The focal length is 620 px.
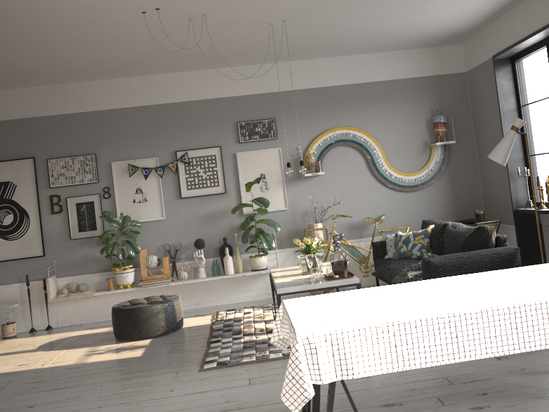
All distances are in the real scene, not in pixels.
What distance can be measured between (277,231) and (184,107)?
1.99m

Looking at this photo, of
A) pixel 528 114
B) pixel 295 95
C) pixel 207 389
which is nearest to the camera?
pixel 207 389

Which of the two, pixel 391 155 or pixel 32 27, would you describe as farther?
pixel 391 155

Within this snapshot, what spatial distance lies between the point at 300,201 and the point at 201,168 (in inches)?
52.8

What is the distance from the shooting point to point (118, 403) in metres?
4.43

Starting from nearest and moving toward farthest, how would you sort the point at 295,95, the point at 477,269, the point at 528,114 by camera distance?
the point at 477,269 → the point at 528,114 → the point at 295,95

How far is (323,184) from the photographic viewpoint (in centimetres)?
804

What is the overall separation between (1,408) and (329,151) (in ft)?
15.7

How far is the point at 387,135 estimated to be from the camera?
26.5 feet

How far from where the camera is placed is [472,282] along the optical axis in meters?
2.91

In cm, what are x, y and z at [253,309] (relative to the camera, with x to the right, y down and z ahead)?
(-23, 118, 722)

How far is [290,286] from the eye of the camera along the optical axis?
5346 millimetres

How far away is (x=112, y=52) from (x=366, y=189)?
11.7ft

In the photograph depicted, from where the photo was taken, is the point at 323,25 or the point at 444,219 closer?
the point at 323,25

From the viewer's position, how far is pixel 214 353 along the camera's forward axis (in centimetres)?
541

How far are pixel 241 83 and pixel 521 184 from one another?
368cm

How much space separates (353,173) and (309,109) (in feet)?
3.33

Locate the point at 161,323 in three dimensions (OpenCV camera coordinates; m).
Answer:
(-1.14, 1.19, 6.47)

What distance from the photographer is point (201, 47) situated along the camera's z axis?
675 cm

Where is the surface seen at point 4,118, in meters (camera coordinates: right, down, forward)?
(-3.36, -1.10, 7.83)

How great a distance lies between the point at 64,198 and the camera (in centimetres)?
788

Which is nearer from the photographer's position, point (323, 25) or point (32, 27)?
point (32, 27)

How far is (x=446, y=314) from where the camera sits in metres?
2.33
